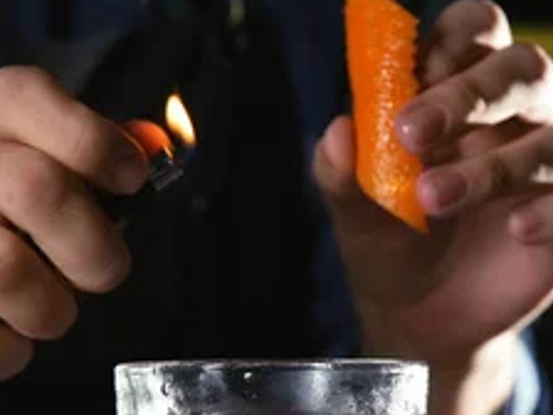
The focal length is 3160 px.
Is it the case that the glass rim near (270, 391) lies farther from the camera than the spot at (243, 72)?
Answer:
no
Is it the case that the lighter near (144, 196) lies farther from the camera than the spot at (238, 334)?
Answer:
no
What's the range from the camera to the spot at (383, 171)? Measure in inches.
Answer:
Estimated at 39.4 in.
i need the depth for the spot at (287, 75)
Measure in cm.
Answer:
I'd estimate 135.8 cm.
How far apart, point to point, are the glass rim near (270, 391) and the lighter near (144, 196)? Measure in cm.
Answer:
They're about 12.4 cm apart.
